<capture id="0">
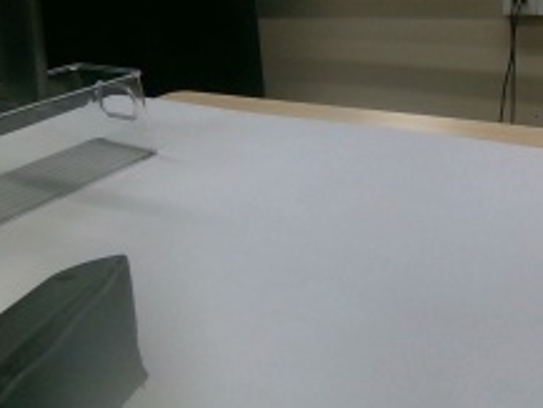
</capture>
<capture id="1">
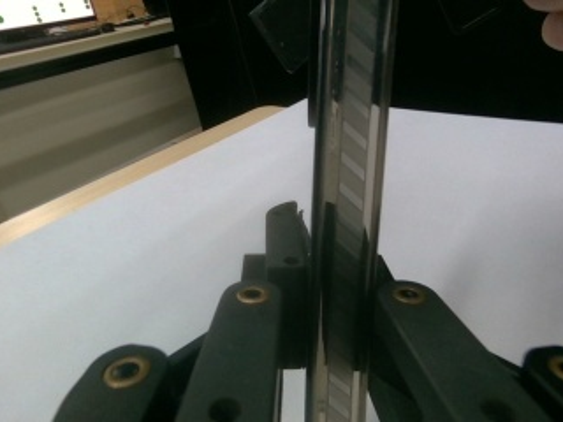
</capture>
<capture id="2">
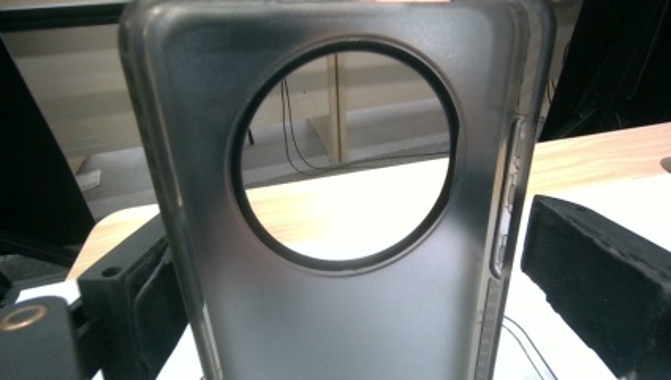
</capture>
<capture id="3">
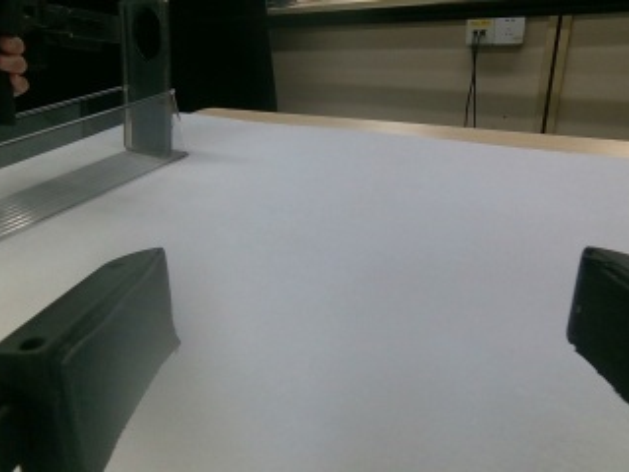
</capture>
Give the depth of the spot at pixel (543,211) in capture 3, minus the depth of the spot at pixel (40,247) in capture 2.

-27.0 inches

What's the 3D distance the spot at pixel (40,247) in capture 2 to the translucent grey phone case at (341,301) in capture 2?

49.3 inches

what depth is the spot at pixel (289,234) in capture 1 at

3.8 inches

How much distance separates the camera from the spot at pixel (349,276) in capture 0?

11.5 inches

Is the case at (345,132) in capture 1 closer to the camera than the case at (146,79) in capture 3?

yes

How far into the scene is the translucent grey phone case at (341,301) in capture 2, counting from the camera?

3.1 inches

